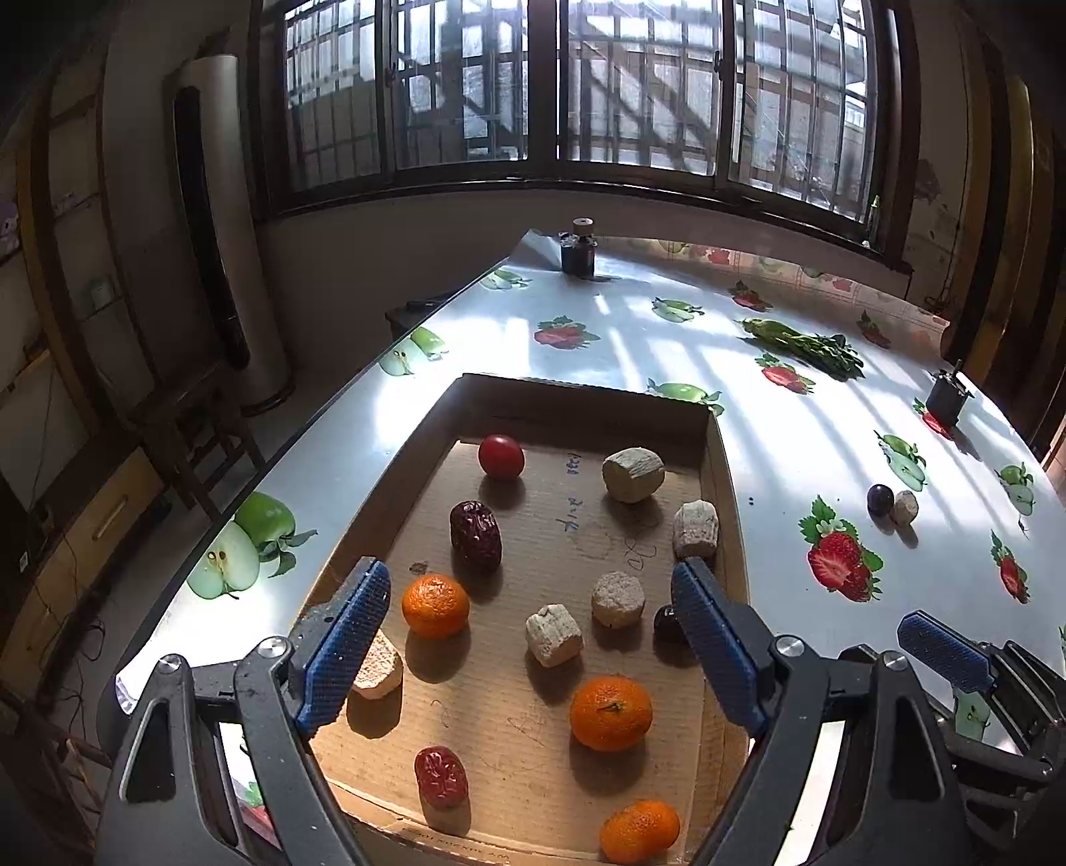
Operator: Suppose a radar at the camera lens pinged once. Would the echo off the dark red date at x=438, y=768 arrive before the echo off the red cherry tomato at x=501, y=458?
Robot: Yes.
Operator: With depth measured from the camera, does `depth(the red cherry tomato at x=501, y=458) < depth(the dark red date)` hold?
Robot: No.
Operator: If your eyes travel up the frame, which of the dark red date or the red cherry tomato at x=501, y=458 is the final one they meet?
Robot: The red cherry tomato.
